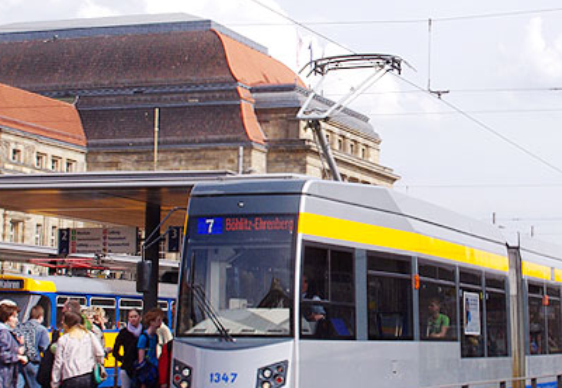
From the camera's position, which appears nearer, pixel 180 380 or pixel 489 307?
pixel 180 380

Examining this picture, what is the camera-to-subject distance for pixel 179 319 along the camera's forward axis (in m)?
13.5

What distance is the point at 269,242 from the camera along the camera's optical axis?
13014 millimetres

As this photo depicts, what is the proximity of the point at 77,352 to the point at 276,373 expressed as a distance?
11.0 ft

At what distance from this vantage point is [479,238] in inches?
712

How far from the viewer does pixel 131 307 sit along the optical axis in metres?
33.4

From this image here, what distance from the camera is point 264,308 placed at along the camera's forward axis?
42.3 ft

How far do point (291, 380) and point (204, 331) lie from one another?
4.07ft

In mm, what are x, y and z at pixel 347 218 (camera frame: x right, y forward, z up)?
(802, 13731, -296)

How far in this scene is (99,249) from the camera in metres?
35.4

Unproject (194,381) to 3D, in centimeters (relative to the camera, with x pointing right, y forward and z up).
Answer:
(-97, 1306, -212)

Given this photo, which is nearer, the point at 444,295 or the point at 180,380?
the point at 180,380

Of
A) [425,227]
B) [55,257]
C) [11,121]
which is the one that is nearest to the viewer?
[425,227]

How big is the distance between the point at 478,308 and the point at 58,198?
1011 centimetres

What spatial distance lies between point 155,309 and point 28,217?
5961cm

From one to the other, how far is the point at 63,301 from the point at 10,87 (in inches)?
2146

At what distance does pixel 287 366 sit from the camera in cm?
1260

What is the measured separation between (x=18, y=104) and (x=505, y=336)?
2602 inches

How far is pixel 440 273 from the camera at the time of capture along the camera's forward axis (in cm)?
1583

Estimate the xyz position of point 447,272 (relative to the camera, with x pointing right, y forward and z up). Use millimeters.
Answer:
(2358, 16106, -1107)

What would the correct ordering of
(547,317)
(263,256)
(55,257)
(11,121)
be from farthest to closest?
1. (11,121)
2. (55,257)
3. (547,317)
4. (263,256)

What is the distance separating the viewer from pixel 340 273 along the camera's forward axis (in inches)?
530

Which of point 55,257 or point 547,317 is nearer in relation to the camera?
point 547,317
